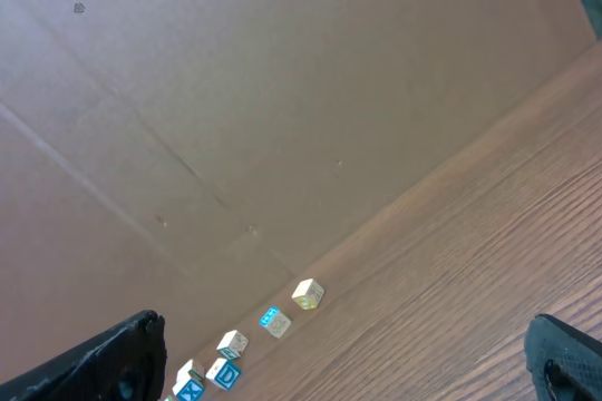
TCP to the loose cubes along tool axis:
34 centimetres
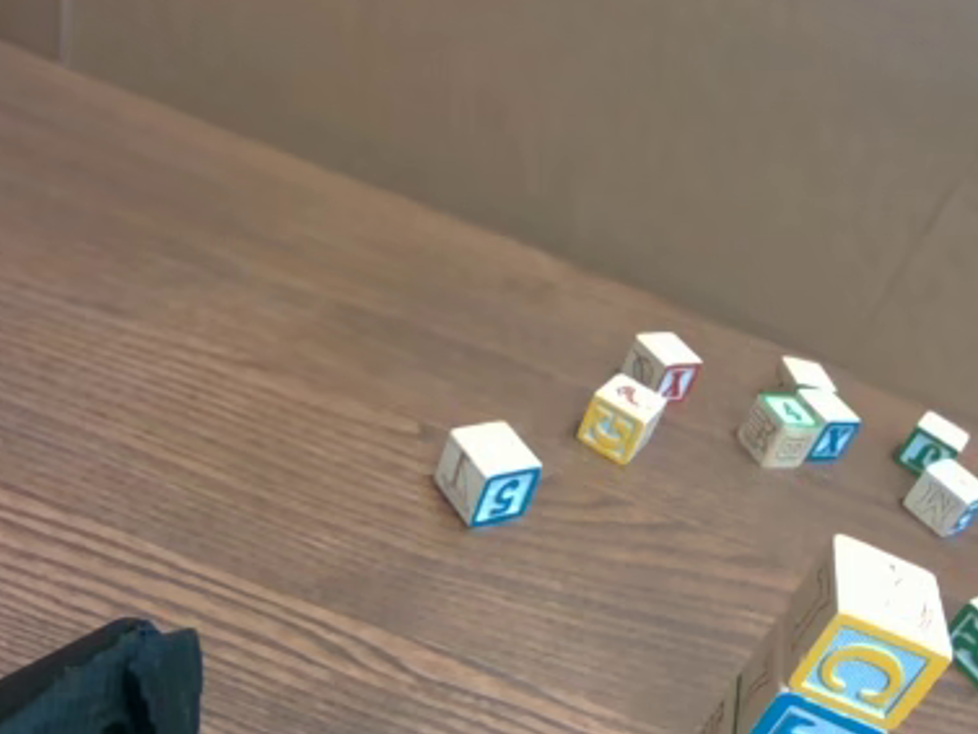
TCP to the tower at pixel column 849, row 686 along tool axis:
8 centimetres
